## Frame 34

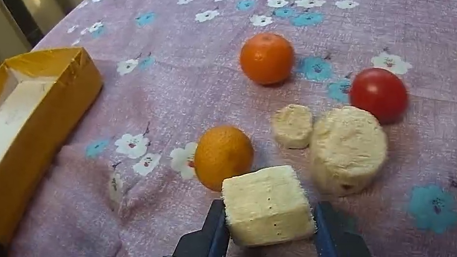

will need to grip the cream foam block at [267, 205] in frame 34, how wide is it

approximately 3.2 cm

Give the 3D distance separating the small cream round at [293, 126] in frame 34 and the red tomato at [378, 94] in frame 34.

approximately 4.7 cm

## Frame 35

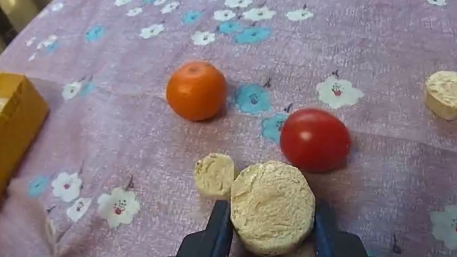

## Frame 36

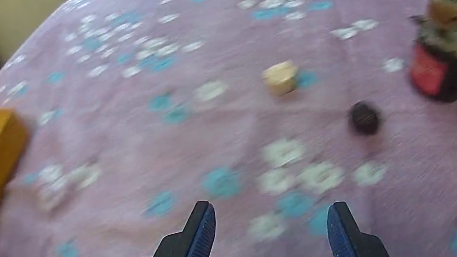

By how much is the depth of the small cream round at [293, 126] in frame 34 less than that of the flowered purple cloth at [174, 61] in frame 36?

16.7 cm

